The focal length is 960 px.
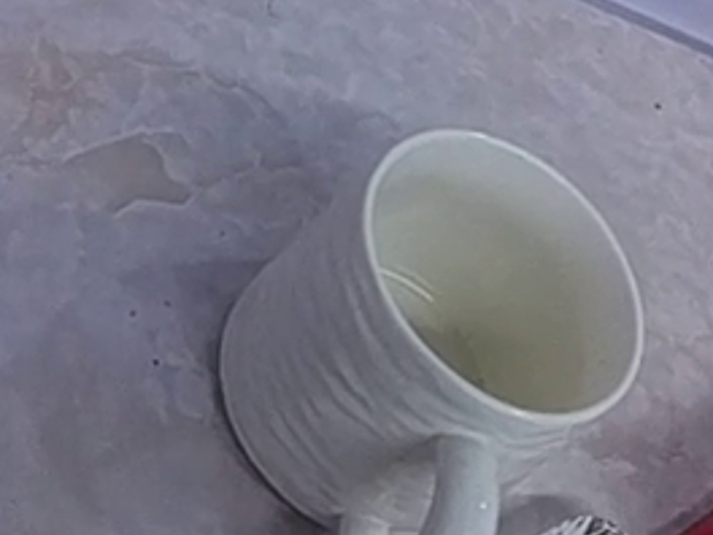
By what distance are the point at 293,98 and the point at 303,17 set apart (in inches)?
1.93

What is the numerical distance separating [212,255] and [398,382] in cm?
10.6

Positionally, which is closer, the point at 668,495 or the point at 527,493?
the point at 527,493

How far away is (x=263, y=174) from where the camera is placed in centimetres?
33.4

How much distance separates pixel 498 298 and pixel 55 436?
0.452 feet

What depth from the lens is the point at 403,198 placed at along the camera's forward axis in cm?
26.6

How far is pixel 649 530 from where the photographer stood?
33.4 centimetres

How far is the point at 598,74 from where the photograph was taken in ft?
1.593

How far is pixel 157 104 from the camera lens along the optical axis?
1.076ft

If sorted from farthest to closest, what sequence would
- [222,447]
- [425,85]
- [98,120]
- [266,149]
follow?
[425,85] > [266,149] > [98,120] > [222,447]

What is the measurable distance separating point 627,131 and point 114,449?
0.320 metres

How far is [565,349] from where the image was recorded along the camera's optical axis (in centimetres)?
27.2

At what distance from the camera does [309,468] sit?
0.838 feet

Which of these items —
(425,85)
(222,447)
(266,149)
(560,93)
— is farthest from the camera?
(560,93)

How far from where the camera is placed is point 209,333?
0.951 ft

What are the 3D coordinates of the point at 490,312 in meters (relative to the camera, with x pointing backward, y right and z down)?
(-0.295, 0.041, 0.014)

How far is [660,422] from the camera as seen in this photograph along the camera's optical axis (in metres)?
0.369

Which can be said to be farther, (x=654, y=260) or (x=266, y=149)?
(x=654, y=260)

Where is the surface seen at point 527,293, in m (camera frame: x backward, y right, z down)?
(-0.286, 0.052, 0.008)

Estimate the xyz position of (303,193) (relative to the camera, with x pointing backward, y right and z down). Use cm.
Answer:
(-34.0, -1.9, -2.6)

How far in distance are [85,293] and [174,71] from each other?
0.333 feet

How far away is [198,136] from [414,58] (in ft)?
0.411

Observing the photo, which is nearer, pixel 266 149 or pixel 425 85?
pixel 266 149
